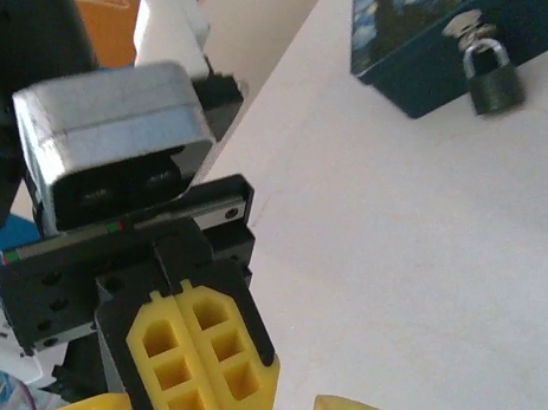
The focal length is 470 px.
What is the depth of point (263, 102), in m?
0.658
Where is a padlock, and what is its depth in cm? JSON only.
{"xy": [497, 91], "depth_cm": 31.6}
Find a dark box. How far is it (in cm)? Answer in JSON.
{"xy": [537, 7], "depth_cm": 29.4}
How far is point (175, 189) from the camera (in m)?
0.137
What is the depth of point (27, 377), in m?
0.482
